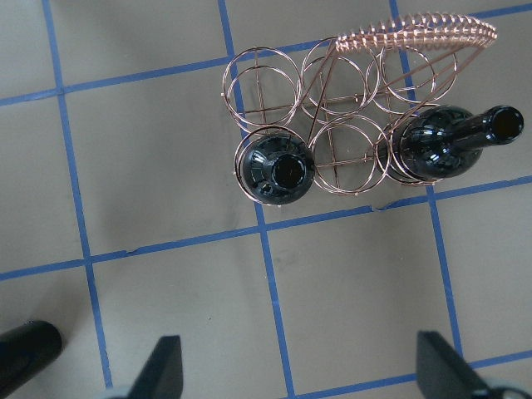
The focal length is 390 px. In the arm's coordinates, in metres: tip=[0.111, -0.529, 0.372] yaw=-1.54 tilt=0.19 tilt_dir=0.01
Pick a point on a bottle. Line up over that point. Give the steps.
Bottle: pixel (278, 162)
Where the gripper would land: (277, 262)
Offset right in the image ≈ -0.002 m
Offset up in the image ≈ 0.094 m
Image right, in the arm's axes = (cos(yaw), sin(yaw)) = (cos(-1.54), sin(-1.54)) = (0.031, -1.000)
Image up, in the arm's axes = (-sin(yaw), cos(yaw)) = (1.000, 0.031)
Move = offset right * image right + offset up * image up = -0.002 * (0.031, -1.000) + 0.094 * (1.000, 0.031) = (0.094, 0.005) m
New position = tip + move = (0.111, -0.529) + (0.094, 0.005) = (0.205, -0.524) m
Distance to move = sqrt(0.094^2 + 0.005^2) = 0.094 m
Lined up already (within 0.02 m)? 0.094 >= 0.02, so no
